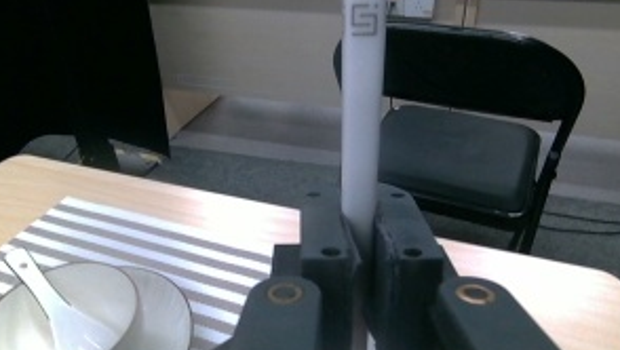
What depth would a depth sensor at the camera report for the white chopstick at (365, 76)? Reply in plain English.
The white chopstick at (365, 76) sits about 0.08 m away.
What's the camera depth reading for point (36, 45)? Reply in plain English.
It's roughly 1.59 m from the lens.
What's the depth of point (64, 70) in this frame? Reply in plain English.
1.53 m or so.
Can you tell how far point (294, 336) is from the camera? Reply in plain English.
I'd say 0.06 m.
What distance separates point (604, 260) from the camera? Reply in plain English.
I'd say 1.34 m.
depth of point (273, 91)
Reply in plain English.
Roughly 1.75 m from the viewpoint.
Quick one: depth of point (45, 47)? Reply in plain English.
1.56 m or so.
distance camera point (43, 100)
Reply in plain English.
Depth: 1.71 m.
